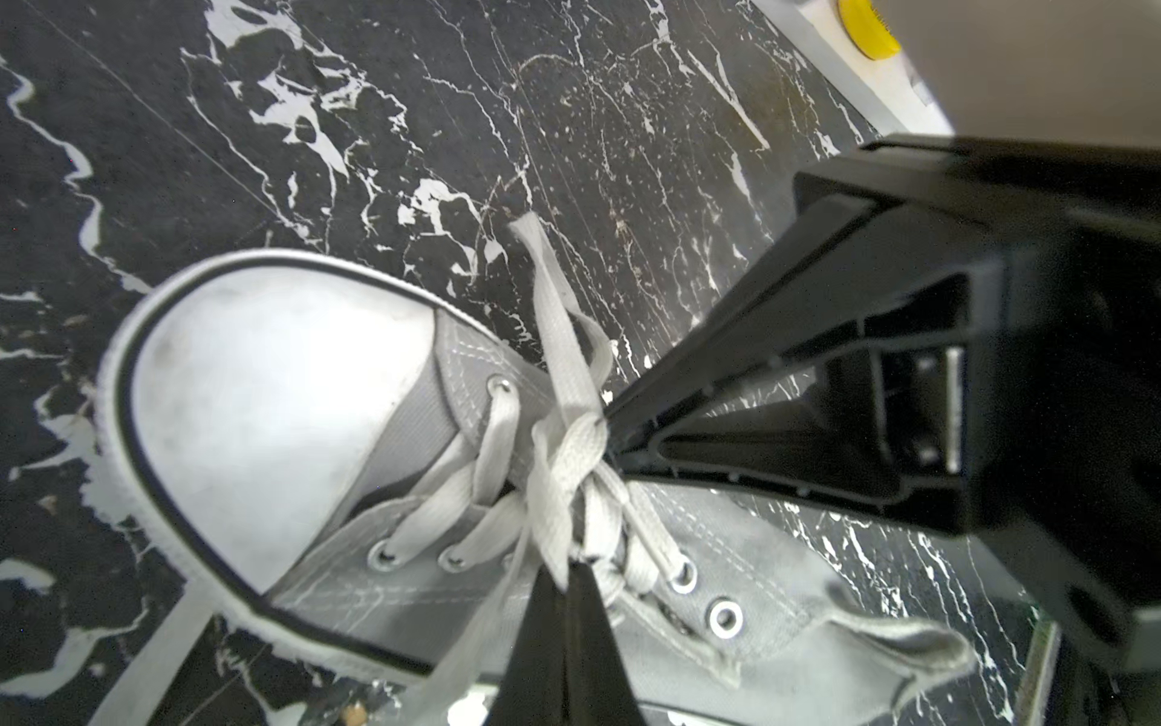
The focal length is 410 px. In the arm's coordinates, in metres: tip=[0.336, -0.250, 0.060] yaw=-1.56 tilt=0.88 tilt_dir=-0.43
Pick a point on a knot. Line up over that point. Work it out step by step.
Knot: at (578, 464)
Spot straight below the gripper: (502, 554)
Offset right in the image ≈ 0.003 m
Offset up in the image ≈ 0.025 m
Image right, in the arm's axes = (cos(yaw), sin(yaw)) = (cos(-1.56), sin(-1.56)) = (0.011, -1.000)
Image up, in the arm's axes = (-sin(yaw), cos(yaw)) = (1.000, 0.011)
Move = offset right × image right + offset up × image up = 0.003 × (0.011, -1.000) + 0.025 × (1.000, 0.011) = (0.025, -0.003) m
Goal = tip + move = (0.336, -0.250) + (0.025, -0.003) = (0.361, -0.253) m
Length of the move = √(0.025² + (-0.003)²) = 0.025 m
Lined up to begin with (within 0.02 m)? 0.025 ≥ 0.02, so no
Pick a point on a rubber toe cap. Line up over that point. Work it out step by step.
Rubber toe cap: at (269, 403)
Spot straight below the gripper: (502, 554)
Offset right in the image ≈ -0.070 m
Offset up in the image ≈ 0.040 m
Image right, in the arm's axes = (cos(yaw), sin(yaw)) = (cos(-1.56), sin(-1.56)) = (0.011, -1.000)
Image up, in the arm's axes = (-sin(yaw), cos(yaw)) = (1.000, 0.011)
Move = offset right × image right + offset up × image up = -0.070 × (0.011, -1.000) + 0.040 × (1.000, 0.011) = (0.039, 0.070) m
Goal = tip + move = (0.336, -0.250) + (0.039, 0.070) = (0.375, -0.180) m
Length of the move = √(0.039² + 0.070²) = 0.080 m
Lined up to begin with (within 0.02 m)? 0.080 ≥ 0.02, so no
